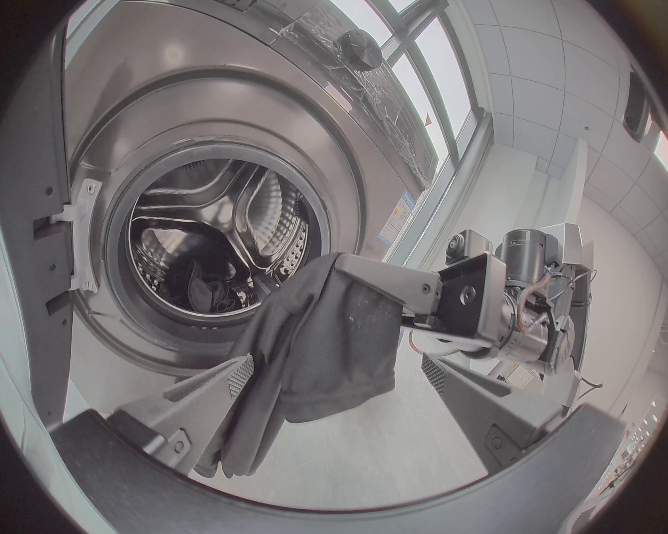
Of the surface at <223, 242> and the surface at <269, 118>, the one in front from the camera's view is the surface at <269, 118>.
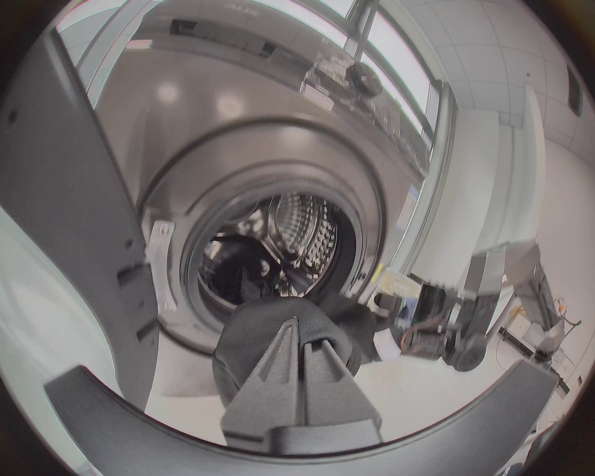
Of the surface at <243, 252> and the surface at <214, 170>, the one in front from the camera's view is the surface at <214, 170>.
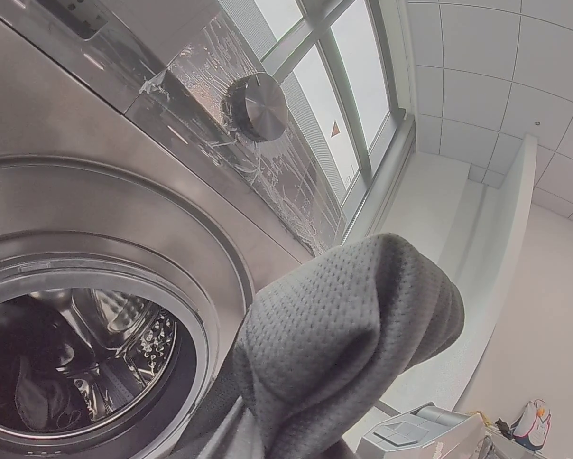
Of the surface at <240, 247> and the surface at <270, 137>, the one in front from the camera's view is the surface at <270, 137>.
